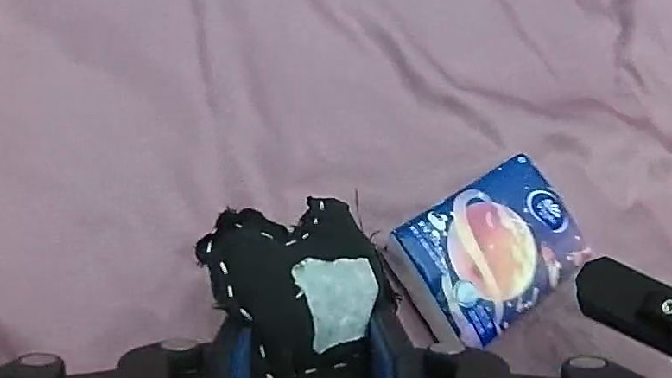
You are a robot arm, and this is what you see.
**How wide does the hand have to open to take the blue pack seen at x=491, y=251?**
5.1 cm

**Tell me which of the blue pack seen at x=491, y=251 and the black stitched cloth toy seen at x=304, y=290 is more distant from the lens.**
The blue pack

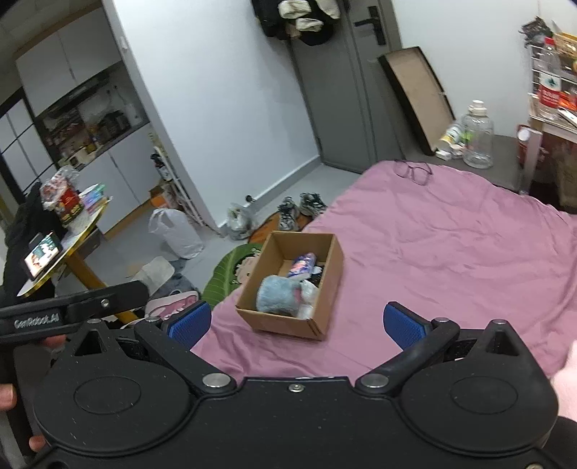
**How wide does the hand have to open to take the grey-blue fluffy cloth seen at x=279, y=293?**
7.7 cm

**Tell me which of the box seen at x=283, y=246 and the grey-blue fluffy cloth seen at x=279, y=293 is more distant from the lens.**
The box

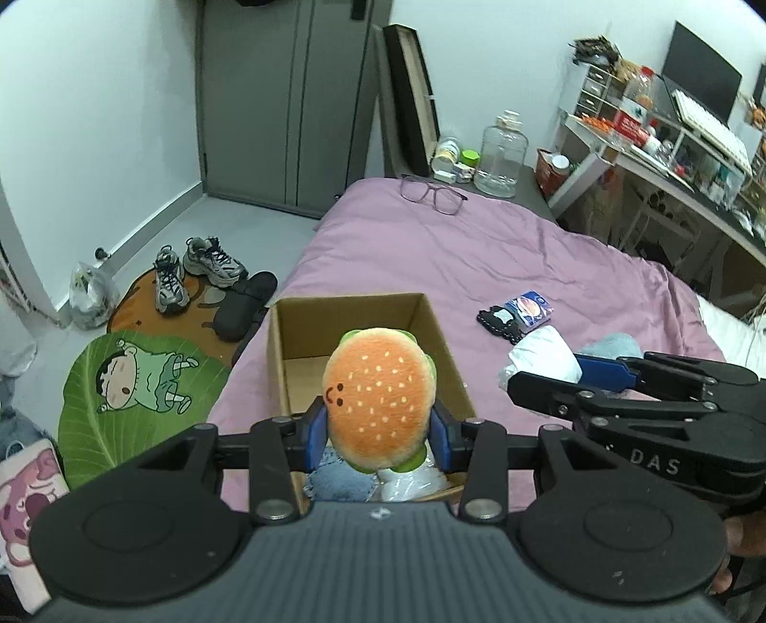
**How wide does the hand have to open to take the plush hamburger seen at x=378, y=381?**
4.2 cm

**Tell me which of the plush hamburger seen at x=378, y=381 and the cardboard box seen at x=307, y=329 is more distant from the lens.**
The cardboard box

